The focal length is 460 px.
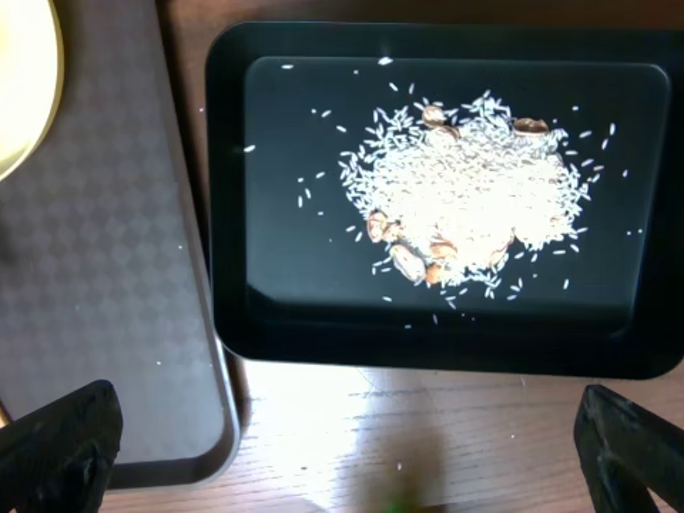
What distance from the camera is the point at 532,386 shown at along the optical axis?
1.021 ft

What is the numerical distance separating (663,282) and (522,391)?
0.110m

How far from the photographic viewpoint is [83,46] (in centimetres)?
27.8

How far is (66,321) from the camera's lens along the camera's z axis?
1.048 ft

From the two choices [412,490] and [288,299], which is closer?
[288,299]

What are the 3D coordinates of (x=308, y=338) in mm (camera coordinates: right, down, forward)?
(-22, 53, 302)

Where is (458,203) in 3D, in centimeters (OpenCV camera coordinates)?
(7.1, -3.3, 28.2)

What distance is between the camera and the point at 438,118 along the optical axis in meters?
0.273

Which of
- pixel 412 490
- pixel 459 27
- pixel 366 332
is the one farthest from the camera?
pixel 412 490

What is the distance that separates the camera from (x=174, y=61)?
10.96 inches

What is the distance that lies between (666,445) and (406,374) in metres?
0.251

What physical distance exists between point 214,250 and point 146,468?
18.8cm

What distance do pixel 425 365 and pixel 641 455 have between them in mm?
207

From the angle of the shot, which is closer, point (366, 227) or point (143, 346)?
point (366, 227)

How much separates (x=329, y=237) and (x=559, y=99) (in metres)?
0.158

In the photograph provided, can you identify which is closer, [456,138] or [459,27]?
[459,27]

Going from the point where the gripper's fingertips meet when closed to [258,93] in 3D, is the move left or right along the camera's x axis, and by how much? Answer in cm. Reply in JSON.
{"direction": "left", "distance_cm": 5.0}

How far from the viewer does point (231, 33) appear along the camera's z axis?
0.795 feet

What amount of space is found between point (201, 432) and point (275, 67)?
0.254 metres

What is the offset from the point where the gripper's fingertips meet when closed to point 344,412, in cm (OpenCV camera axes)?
(0.2, 7.5, 22.8)

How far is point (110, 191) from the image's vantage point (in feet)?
0.975

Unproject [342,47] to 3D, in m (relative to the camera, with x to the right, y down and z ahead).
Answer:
(0.001, -0.119, 0.263)

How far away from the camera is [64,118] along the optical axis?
0.289 metres

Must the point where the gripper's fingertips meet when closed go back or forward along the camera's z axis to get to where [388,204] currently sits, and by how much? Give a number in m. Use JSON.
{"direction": "forward", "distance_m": 0.191}

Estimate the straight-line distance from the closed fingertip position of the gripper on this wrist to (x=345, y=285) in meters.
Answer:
0.207

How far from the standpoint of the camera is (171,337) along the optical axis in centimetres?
31.8

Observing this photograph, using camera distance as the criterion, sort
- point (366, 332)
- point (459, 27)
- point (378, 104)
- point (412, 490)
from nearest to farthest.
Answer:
point (459, 27), point (378, 104), point (366, 332), point (412, 490)
